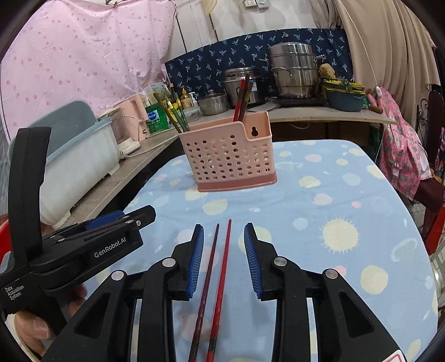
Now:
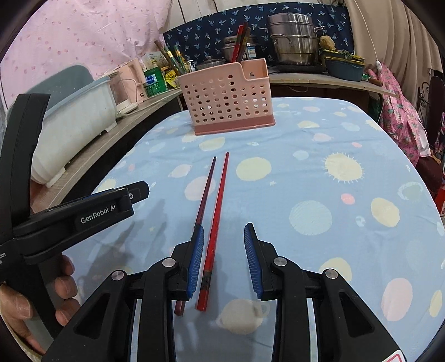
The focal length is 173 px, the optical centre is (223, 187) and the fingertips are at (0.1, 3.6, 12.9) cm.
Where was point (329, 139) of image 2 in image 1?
[330, 202]
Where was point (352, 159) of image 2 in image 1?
[350, 224]
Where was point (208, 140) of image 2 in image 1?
[210, 201]
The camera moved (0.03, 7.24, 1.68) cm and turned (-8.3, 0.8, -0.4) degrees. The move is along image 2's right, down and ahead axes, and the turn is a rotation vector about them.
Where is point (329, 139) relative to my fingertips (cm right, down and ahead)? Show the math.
In image 1: (330, 202)
Lens distortion: too large to triangulate
Depth by eye ≈ 26.0 cm
Right of the camera ≈ 19.1 cm
Down from the camera ≈ -8.5 cm
Offset = (right, down, depth) − fingertips = (19.1, -8.5, 26.0) − (0.1, 3.6, 12.9) = (19.0, -12.1, 13.1) cm
Between the fingers? no
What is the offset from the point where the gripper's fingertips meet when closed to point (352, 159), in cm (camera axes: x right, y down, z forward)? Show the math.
In image 1: (350, 224)
Lens distortion: too large to triangulate
Depth by eye ≈ 21.3 cm
Right of the camera ≈ 20.1 cm
Down from the camera ≈ -4.3 cm
Offset = (right, down, depth) − fingertips = (20.1, -4.3, 21.3) − (0.1, 3.6, 12.9) = (20.0, -7.9, 8.4) cm
Between the fingers? no
